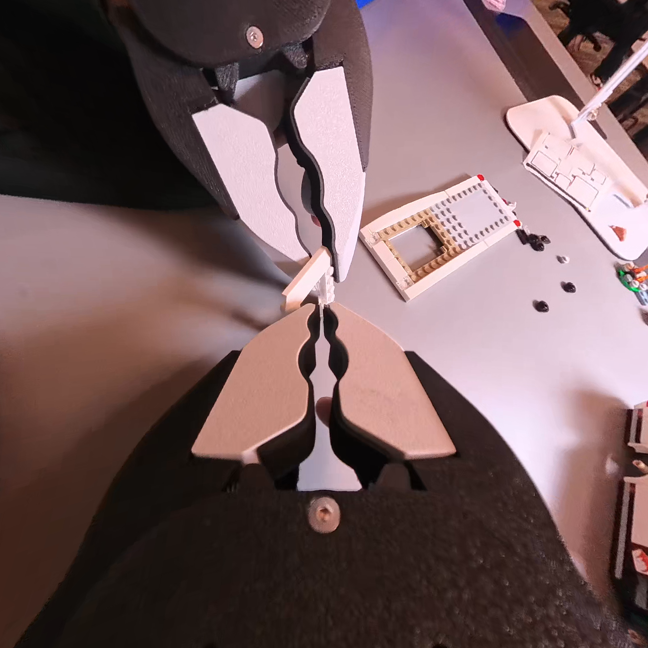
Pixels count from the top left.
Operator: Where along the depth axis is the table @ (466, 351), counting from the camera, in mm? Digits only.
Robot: 202
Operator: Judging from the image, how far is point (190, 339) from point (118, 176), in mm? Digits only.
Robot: 99
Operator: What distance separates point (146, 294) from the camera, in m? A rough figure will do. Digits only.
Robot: 0.15
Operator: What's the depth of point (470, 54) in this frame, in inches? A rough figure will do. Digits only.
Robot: 14
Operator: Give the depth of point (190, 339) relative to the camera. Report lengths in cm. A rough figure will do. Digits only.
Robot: 15
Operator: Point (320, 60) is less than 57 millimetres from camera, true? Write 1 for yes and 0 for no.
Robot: 0
